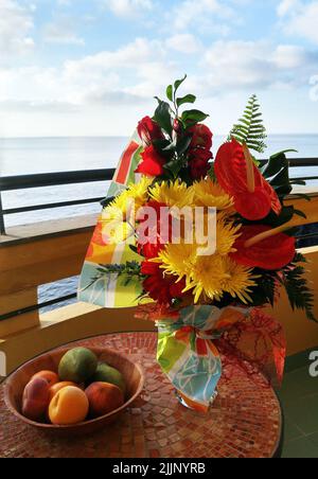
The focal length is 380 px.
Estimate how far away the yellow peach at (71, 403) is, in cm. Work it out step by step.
Opposite edges: (48, 405), (89, 405)
True size ≈ 8.1 cm
Size in pixels = 89 - 48 = 41 px
Depth = focal length × true size / size in pixels = 380 × 8.1 / 41 = 75.1 cm
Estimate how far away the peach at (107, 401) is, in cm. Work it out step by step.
Opposite edges: (87, 399), (124, 399)
True size ≈ 7.7 cm
Size in pixels = 124 - 87 = 37 px
Depth = focal length × true size / size in pixels = 380 × 7.7 / 37 = 79.1 cm
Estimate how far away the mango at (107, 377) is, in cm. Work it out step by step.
Opposite edges: (94, 374), (126, 387)
True size ≈ 8.0 cm
Size in pixels = √((126 - 94)² + (387 - 374)²) = 35 px
Depth = focal length × true size / size in pixels = 380 × 8.0 / 35 = 86.9 cm
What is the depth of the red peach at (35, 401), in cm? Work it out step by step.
Opposite edges: (40, 376), (31, 419)
True size ≈ 9.1 cm
Size in pixels = √((40 - 31)² + (419 - 376)²) = 44 px
Depth = focal length × true size / size in pixels = 380 × 9.1 / 44 = 78.6 cm
